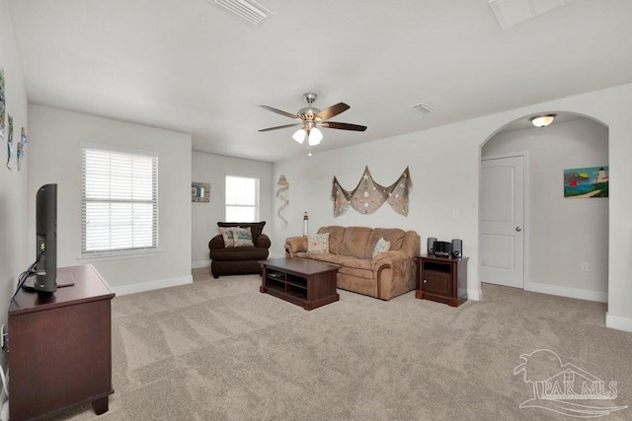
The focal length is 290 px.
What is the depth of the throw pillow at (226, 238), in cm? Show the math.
Endpoints: (227, 227), (227, 247)
Actual size ~ 38.4 cm
Apparent size = 247 - 227 = 20 px
Distance = focal length * actual size / apparent size = 290 * 38.4 / 20 = 556.8 cm
